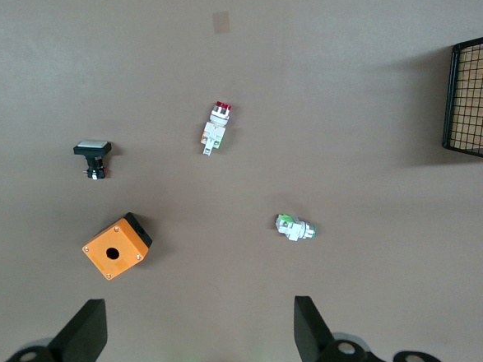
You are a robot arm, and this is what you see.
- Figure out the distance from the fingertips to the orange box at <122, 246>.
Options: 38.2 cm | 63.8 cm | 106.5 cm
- 38.2 cm
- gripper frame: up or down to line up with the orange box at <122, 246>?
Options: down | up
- down
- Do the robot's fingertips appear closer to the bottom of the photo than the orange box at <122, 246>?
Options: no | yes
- yes
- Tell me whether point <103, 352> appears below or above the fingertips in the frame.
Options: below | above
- below
